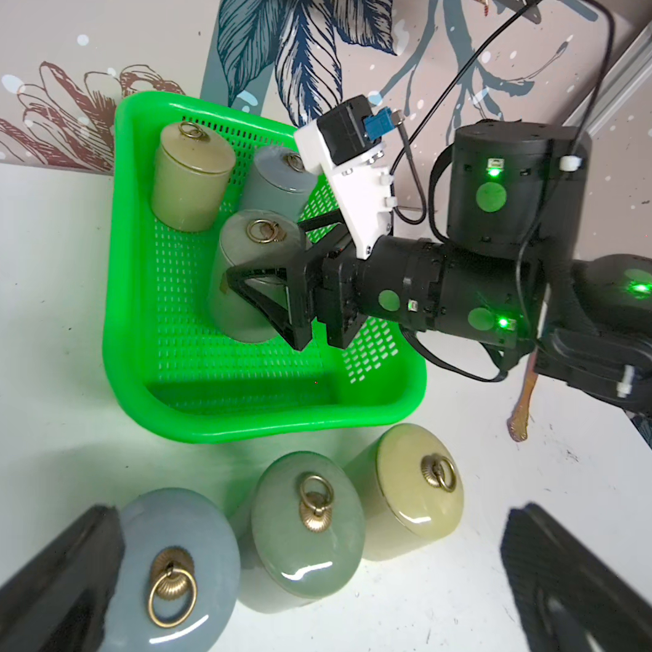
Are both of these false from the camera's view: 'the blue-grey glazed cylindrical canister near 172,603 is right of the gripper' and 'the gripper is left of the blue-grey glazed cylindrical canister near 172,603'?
Yes.

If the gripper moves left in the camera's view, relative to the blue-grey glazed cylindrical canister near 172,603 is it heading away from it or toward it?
Toward it.

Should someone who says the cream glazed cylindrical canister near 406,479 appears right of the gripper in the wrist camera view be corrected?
No.

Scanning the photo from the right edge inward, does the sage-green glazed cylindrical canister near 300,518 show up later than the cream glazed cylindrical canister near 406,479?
Yes.

